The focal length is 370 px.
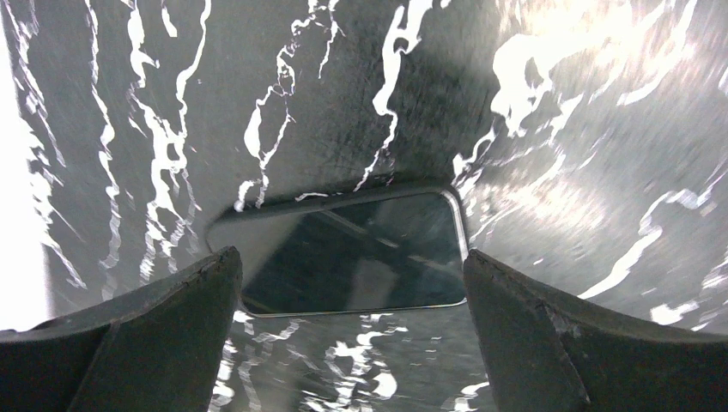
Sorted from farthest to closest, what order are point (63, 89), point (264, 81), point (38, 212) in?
point (38, 212)
point (63, 89)
point (264, 81)

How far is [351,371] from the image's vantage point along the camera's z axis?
269 mm

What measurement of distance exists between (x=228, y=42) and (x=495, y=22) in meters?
0.119

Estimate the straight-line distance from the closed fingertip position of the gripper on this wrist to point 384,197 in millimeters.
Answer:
44

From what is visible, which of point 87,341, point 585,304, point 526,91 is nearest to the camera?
point 87,341

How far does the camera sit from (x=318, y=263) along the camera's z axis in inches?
8.32

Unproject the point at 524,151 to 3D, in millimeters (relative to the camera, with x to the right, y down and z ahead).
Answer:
(76, -26, 168)

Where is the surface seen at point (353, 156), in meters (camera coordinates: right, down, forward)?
(-0.002, -0.027, 0.188)

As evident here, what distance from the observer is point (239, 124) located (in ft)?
0.636

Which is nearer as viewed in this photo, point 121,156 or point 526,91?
point 526,91

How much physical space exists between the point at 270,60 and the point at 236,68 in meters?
0.019

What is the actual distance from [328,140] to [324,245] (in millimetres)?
58

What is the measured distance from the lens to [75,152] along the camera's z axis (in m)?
0.228

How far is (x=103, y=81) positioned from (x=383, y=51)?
6.08 inches

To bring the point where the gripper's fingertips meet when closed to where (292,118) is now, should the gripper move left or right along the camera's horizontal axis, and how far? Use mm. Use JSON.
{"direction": "left", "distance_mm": 30}

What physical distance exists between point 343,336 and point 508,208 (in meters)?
0.139

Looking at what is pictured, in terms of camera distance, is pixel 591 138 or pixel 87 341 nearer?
pixel 87 341

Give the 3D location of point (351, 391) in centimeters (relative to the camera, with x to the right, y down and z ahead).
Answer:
(-0.4, 13.8, 28.0)

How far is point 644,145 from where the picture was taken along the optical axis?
15.5 centimetres

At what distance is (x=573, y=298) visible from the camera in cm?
9.2

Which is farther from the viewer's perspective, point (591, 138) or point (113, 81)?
point (113, 81)

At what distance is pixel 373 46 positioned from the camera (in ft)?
0.529

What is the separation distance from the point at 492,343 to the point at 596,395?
5.1 cm

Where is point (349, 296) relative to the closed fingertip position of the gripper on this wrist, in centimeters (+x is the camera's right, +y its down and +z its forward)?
(-0.2, 3.3, 6.8)

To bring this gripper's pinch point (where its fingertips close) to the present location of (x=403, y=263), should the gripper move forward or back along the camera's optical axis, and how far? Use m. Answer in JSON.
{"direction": "forward", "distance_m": 0.049}

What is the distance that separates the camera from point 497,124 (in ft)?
0.541

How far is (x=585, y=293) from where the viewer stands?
0.195 m
